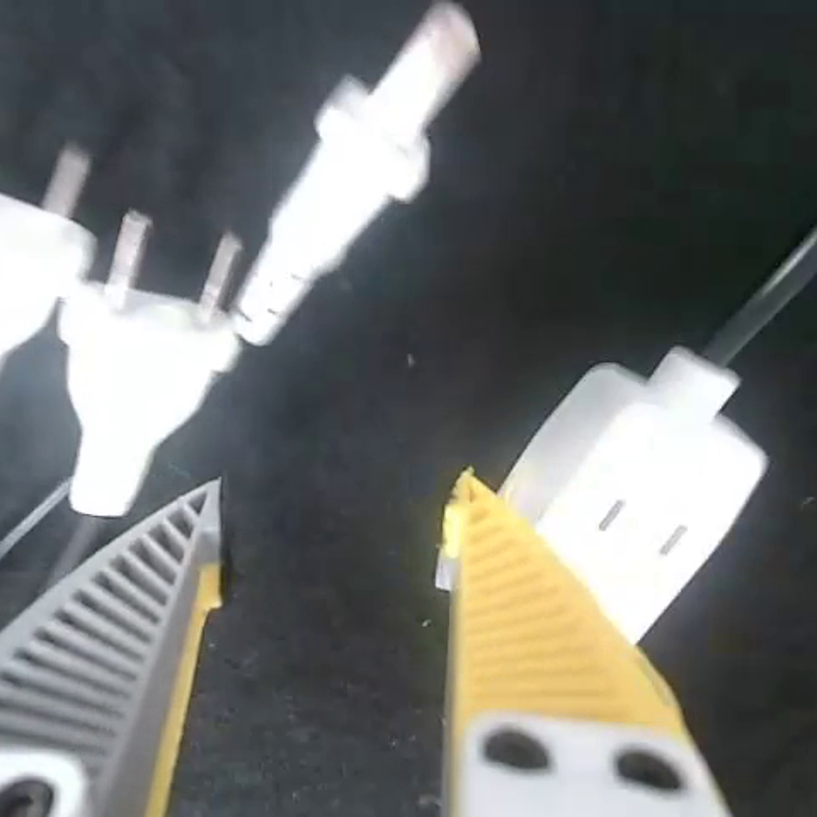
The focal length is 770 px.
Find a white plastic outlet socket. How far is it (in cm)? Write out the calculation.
Location: (642, 485)
Edges: (559, 403), (721, 538)
Span in the image = √((721 − 559)² + (538 − 403)²) = 211 px
Real span ≈ 3.7 cm
Distance = focal length × real span / span in the image = 770 × 3.7 / 211 = 13.5 cm
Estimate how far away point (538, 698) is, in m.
0.083
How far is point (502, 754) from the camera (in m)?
0.076
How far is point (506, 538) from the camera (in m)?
0.110
